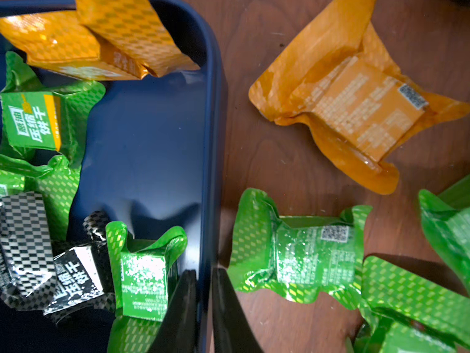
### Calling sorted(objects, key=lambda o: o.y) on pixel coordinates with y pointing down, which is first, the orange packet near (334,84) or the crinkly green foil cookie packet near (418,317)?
The orange packet

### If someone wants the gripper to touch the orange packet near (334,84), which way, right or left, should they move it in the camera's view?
Right

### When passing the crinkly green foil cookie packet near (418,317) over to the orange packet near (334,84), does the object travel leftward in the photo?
Yes

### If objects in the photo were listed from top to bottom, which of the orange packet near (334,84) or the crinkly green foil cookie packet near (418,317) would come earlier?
The orange packet

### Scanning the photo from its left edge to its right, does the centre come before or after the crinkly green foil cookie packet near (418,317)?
Before

